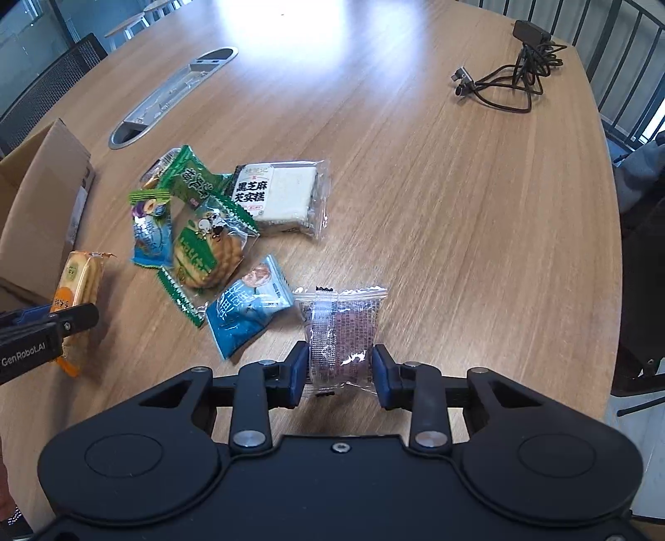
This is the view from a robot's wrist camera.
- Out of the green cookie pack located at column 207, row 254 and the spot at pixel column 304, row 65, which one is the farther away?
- The spot at pixel column 304, row 65
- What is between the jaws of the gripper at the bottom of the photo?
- a clear-wrapped purplish-brown snack
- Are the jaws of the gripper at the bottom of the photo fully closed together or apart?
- apart, partly open
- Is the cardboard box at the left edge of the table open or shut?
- open
